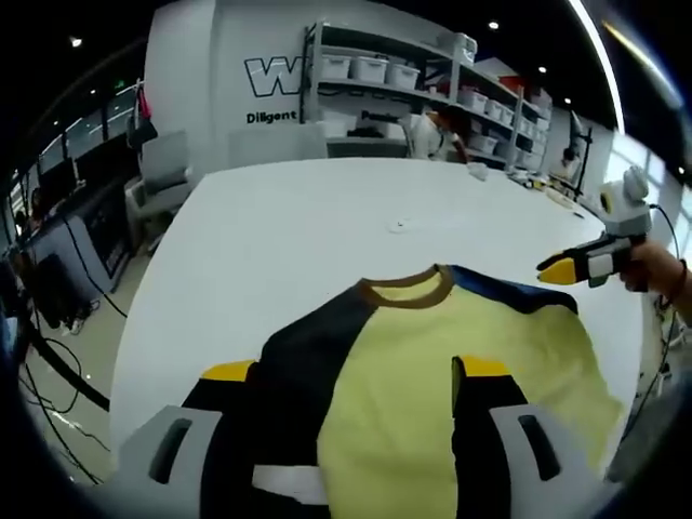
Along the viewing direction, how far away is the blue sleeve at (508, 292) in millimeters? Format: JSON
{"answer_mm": 272}
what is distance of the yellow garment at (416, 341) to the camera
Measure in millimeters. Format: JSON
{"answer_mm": 221}
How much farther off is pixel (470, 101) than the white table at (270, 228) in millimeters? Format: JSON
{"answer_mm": 1671}
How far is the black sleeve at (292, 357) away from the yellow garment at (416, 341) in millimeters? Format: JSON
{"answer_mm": 125}
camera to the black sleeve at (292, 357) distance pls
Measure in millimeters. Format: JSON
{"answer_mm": 190}
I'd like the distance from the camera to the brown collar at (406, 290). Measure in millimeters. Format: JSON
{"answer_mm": 283}
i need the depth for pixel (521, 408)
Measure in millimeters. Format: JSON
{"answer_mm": 53}
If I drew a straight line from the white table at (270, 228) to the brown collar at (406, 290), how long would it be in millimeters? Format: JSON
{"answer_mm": 260}
